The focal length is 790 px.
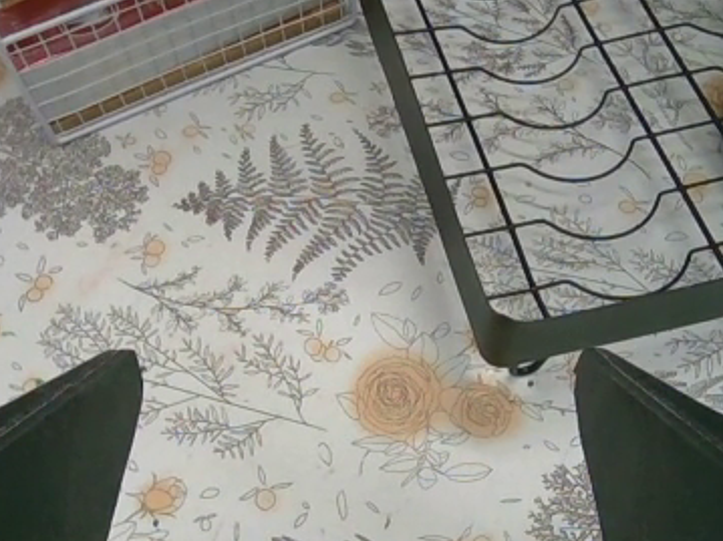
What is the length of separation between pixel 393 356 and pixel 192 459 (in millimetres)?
106

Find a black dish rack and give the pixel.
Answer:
(623, 288)

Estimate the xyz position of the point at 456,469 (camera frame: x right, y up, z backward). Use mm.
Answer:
(43, -90, -358)

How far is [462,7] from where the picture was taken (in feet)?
1.592

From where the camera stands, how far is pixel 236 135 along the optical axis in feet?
1.506

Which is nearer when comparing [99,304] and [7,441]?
[7,441]

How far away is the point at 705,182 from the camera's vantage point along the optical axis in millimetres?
400

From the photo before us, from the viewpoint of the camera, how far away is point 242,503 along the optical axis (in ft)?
1.166

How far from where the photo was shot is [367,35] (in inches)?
19.36

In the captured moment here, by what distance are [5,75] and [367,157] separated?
0.783 feet

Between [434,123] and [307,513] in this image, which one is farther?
[434,123]

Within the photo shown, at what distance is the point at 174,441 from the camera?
1.218 ft

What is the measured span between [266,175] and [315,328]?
0.099 meters

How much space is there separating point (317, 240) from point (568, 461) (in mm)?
168

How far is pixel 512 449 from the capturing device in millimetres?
361

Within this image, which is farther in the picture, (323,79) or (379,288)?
(323,79)

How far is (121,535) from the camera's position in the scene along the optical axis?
351 millimetres

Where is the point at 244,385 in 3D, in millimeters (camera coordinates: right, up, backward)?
(-57, -55, -384)
